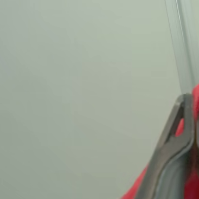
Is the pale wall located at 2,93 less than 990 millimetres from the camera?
Yes.
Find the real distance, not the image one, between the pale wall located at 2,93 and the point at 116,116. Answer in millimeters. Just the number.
247
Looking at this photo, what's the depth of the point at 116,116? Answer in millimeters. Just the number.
643
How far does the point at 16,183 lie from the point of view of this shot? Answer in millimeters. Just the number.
642
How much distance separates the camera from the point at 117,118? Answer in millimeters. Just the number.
643
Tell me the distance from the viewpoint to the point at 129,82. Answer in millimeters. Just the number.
648
